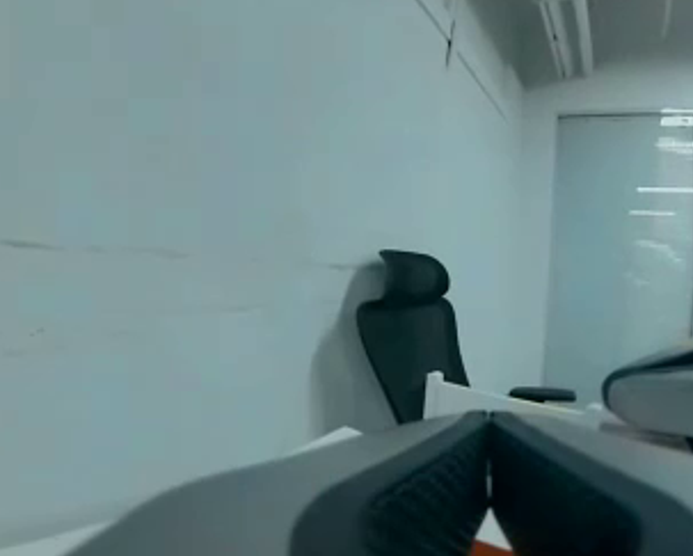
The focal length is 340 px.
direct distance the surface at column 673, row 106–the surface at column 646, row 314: 1.60 meters
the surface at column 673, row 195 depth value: 1.58 meters
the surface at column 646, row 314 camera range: 1.73 meters
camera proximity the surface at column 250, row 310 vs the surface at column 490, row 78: the surface at column 250, row 310
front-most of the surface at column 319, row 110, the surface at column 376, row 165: the surface at column 319, row 110
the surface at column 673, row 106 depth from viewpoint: 1.51 meters
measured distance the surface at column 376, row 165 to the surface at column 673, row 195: 2.14 meters
